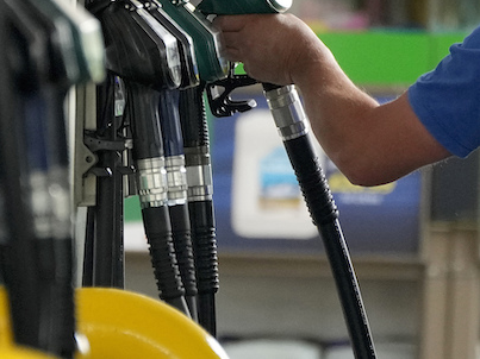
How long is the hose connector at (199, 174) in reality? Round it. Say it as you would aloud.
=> eight centimetres
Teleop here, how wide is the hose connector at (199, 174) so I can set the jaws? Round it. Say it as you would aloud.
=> four centimetres
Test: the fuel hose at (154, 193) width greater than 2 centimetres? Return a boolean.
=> true
